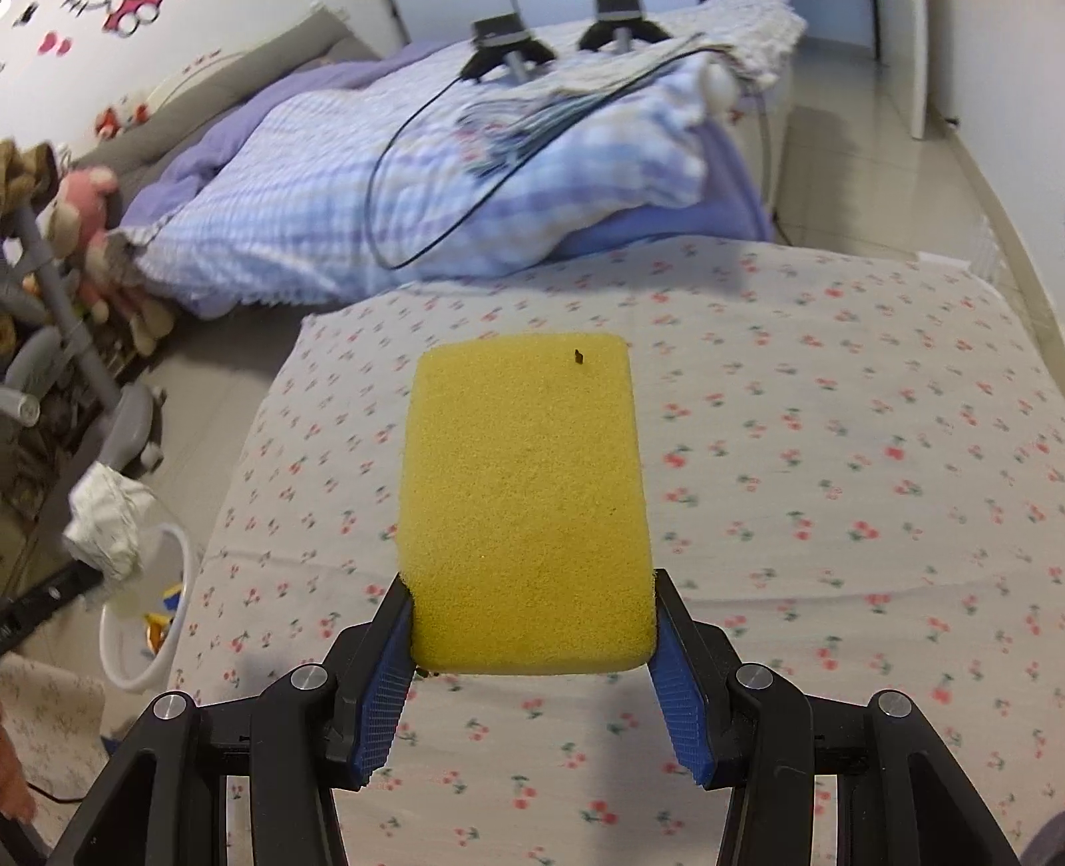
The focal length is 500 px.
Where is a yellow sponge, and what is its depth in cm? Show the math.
Pixel: (523, 539)
Opposite edges: (399, 519), (642, 496)
Size in the image = √((642 - 399)² + (519 - 496)²) = 244 px
Actual size ≈ 4.9 cm
Distance from the camera = focal length × actual size / size in the image = 500 × 4.9 / 244 = 10.0 cm
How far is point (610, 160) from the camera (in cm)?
34.1
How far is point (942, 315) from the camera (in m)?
0.319
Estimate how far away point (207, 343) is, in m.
1.327
